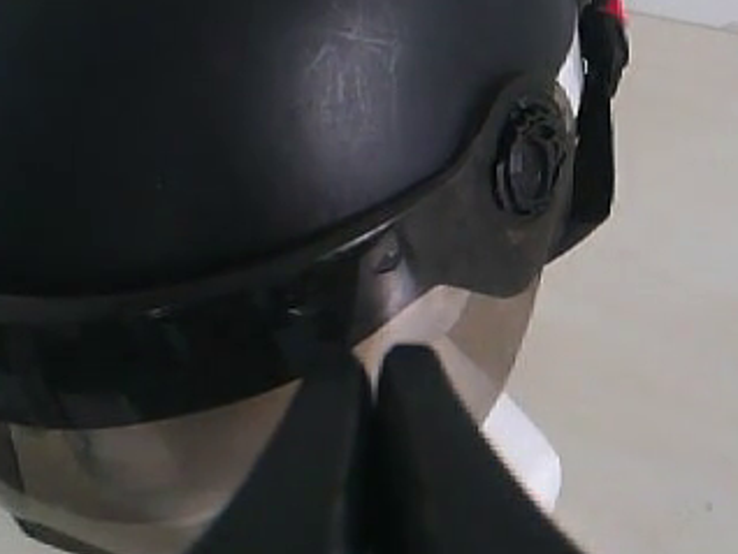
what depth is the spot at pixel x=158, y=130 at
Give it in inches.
10.5 inches.
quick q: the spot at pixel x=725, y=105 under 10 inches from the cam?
Nope.
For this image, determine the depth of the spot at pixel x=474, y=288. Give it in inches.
12.4 inches.
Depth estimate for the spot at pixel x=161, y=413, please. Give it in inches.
11.5 inches.
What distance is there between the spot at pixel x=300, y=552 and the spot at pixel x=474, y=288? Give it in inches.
9.4 inches.
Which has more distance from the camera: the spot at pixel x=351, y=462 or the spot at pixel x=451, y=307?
The spot at pixel x=451, y=307.
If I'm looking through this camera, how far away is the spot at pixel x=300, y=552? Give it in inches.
3.2 inches.
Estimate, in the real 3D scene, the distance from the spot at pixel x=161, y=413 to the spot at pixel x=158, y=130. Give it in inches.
2.8 inches.
